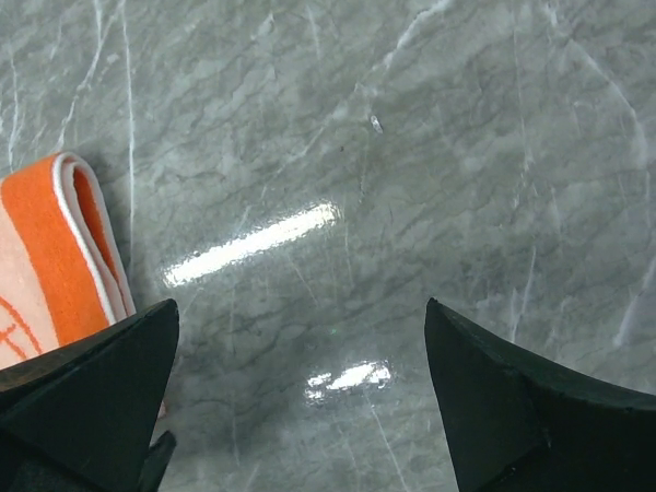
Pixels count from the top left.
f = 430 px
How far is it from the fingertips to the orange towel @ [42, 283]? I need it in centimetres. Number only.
21
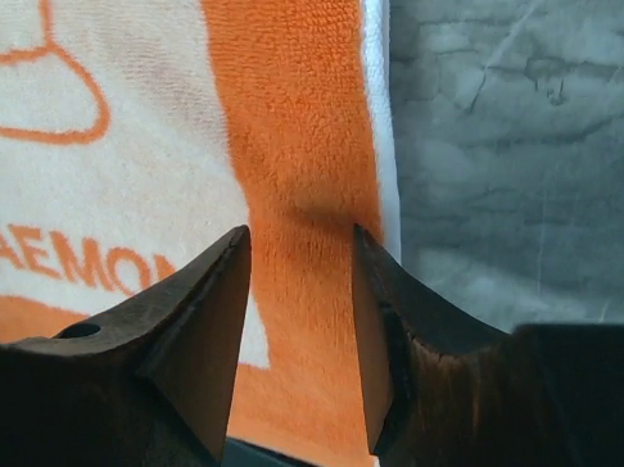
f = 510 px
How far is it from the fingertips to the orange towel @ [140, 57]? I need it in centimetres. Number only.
7
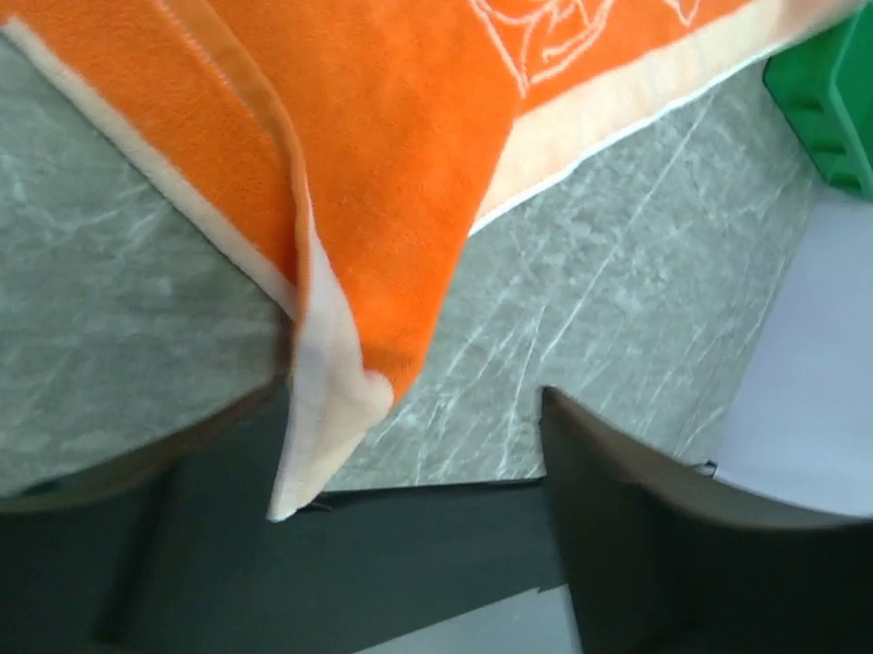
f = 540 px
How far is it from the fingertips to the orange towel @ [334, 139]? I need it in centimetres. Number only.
14
